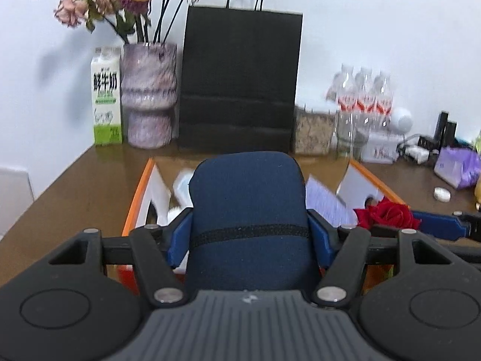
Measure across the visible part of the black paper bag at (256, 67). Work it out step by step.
Physical size ≈ 25.7 cm
Edges: (182, 61), (297, 71)
Apparent size = √((297 - 182)² + (71 - 61)²) = 115 px
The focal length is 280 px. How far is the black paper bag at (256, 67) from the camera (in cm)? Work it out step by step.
Distance from the camera = focal length × physical size / apparent size = 280 × 25.7 / 115 = 62.6 cm
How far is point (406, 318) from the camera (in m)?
0.045
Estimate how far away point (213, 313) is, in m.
0.052
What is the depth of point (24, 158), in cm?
72.9
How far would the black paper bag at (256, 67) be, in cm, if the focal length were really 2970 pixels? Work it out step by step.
Distance from the camera = focal length × physical size / apparent size = 2970 × 25.7 / 115 = 663.7 cm
